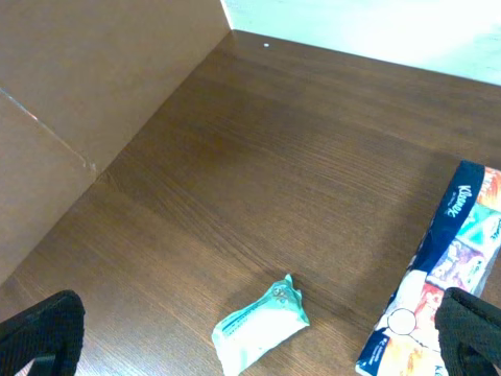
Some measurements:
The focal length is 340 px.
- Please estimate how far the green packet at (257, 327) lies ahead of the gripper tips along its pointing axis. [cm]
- About 19.6 cm.
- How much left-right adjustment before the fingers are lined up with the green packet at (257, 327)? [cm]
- 1.7 cm to the left.
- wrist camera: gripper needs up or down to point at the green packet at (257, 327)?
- Down.
